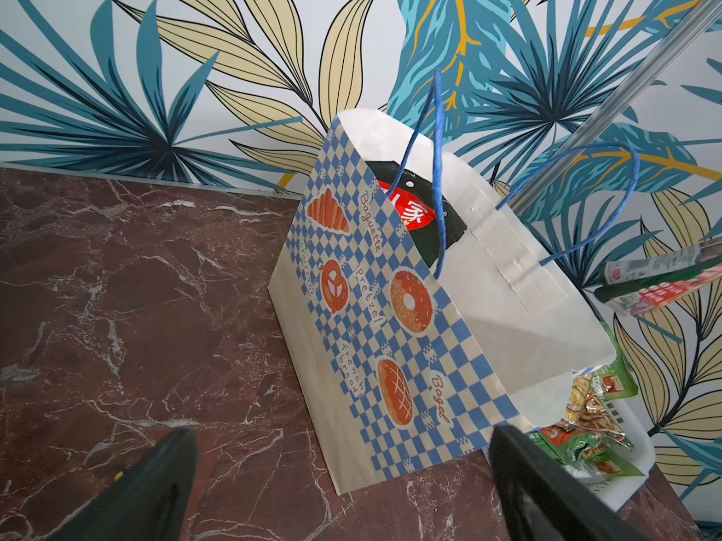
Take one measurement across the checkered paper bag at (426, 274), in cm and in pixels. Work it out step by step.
True size ~ 32.5 cm
Endpoints: (281, 324), (534, 238)
Apparent size = sqrt((534 - 281)**2 + (324 - 238)**2) = 267 px
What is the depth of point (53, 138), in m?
0.456
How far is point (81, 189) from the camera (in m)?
0.465
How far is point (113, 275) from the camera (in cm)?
41.1
